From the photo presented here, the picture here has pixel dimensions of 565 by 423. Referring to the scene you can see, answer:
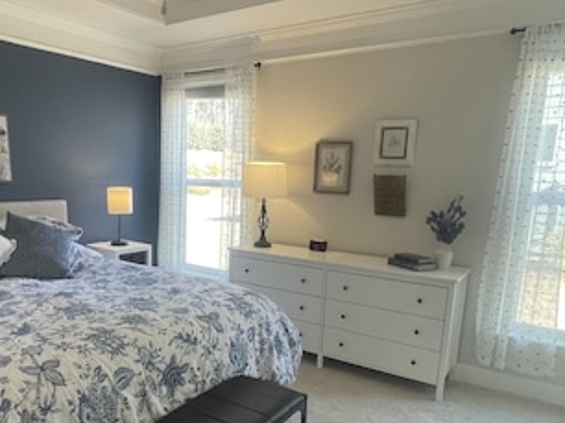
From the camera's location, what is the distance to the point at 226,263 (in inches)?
176

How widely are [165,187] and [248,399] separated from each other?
310 centimetres

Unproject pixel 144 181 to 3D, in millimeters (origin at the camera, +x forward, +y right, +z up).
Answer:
(4618, -1383, 279)

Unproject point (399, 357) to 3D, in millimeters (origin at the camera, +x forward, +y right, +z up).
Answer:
(3265, 762, -996)

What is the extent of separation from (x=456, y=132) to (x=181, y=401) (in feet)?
8.49

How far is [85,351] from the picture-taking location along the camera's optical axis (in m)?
1.69

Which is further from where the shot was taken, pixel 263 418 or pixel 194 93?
pixel 194 93

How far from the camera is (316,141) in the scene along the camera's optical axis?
401cm

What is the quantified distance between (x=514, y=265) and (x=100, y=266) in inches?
106

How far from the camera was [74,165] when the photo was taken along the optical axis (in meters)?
3.93

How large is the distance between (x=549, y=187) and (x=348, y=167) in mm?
1313

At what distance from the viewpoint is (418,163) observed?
3.63 meters

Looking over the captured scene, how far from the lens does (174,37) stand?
4.22m

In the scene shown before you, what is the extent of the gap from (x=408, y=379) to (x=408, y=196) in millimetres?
1305

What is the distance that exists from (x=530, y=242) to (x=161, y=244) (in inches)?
124

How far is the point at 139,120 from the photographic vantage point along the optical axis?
4.52 metres

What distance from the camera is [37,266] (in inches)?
109

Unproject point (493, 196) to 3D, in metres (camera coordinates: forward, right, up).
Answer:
(3.39, 1.34, 0.07)

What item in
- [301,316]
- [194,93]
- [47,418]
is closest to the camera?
[47,418]

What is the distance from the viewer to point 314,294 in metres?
3.54

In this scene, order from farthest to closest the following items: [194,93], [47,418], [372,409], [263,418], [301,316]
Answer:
[194,93]
[301,316]
[372,409]
[263,418]
[47,418]

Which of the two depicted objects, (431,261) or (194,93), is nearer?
(431,261)

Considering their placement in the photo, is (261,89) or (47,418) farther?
(261,89)
